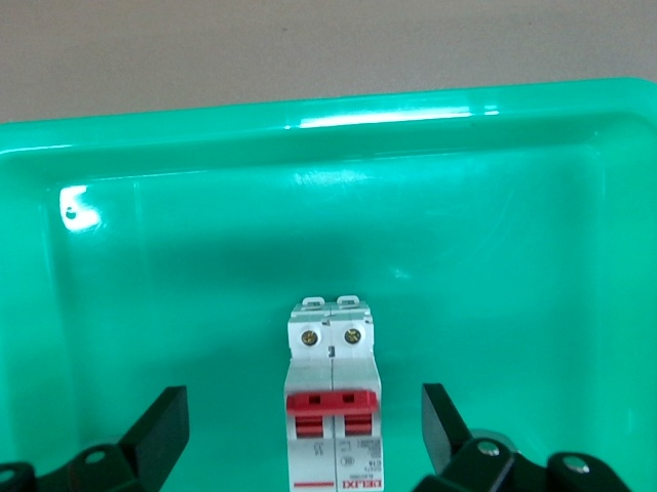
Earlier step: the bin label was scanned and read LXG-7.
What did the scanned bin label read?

LXG-7

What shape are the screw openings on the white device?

Round

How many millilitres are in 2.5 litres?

There are 2,500 millilitres in 2.5 litres.

Not the pixel distance, the real one: how far is pixel (148, 282) from the breaker at (333, 401)? (Unit: centimetres)

About 12 centimeters.

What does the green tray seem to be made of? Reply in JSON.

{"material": "plastic"}

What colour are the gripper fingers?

Black

